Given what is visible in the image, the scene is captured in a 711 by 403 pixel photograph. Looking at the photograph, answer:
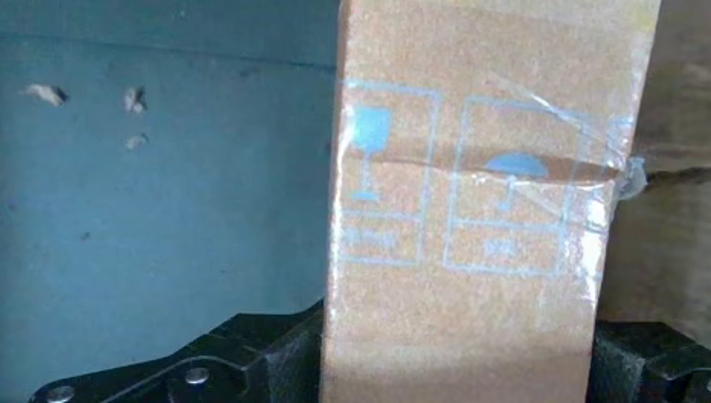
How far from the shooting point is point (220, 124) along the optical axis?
0.299 m

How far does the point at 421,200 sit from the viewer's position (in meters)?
0.120

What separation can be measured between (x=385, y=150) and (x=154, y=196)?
20.7 cm

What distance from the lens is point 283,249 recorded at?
0.309 meters

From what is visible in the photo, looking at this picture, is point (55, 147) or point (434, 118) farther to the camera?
point (55, 147)

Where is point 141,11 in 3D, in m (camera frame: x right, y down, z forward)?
(-0.085, -0.075, 0.281)

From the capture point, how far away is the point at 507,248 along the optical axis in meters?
0.121

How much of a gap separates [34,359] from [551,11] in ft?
0.937

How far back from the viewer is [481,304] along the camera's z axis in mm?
122

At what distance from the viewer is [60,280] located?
30.7 cm

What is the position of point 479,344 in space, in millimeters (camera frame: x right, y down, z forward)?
(24, 27, 123)

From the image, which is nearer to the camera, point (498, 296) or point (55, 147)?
point (498, 296)

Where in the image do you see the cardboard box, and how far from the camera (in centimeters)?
(470, 333), 12.2 centimeters

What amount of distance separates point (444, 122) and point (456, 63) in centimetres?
1.0

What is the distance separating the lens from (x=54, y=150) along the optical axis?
30.0 cm

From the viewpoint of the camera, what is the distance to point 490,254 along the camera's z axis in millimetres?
121

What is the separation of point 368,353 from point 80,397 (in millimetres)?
49
